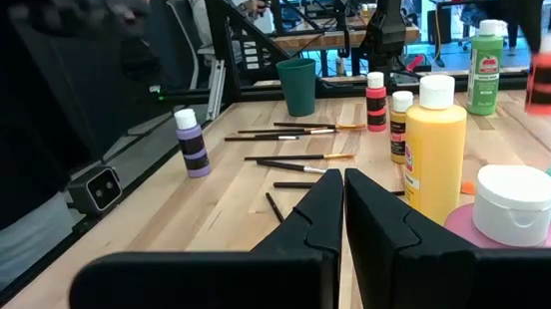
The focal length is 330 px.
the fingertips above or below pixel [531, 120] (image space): Below.
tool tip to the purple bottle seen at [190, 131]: 39.7 centimetres.
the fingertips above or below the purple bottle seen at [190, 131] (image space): Below.
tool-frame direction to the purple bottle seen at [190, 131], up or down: Down.
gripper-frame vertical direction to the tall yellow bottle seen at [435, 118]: Down.
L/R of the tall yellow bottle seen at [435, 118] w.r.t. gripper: Right.
